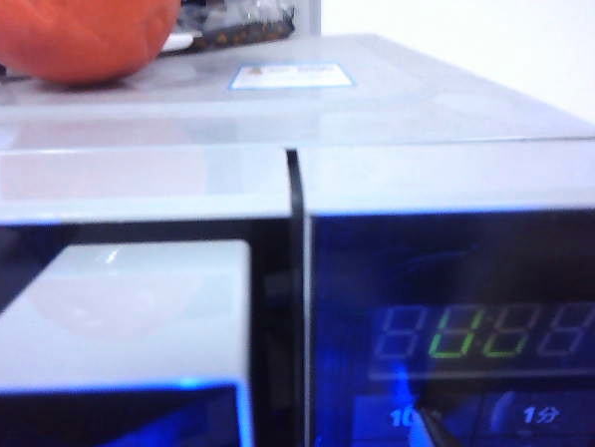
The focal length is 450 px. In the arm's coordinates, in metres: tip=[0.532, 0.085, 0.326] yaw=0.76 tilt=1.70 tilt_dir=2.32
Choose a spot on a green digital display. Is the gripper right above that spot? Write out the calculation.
Green digital display: pixel (480, 334)
Spot straight below the gripper: (239, 414)
Gap right in the image ≈ 0.049 m
Gap up in the image ≈ 0.002 m
Image right, in the arm's axes = (cos(yaw), sin(yaw)) = (cos(0.76), sin(0.76)) = (0.725, 0.689)
Image up, in the arm's axes = (-sin(yaw), cos(yaw)) = (-0.689, 0.725)
Move = gap right × image right + gap up × image up = 0.049 × (0.725, 0.689) + 0.002 × (-0.689, 0.725) = (0.034, 0.035) m
Target = tip + move = (0.532, 0.085) + (0.034, 0.035) = (0.566, 0.120) m
Length of the move = √(0.034² + 0.035²) = 0.049 m
Lined up (within 0.02 m)? 0.049 ≥ 0.02, so no
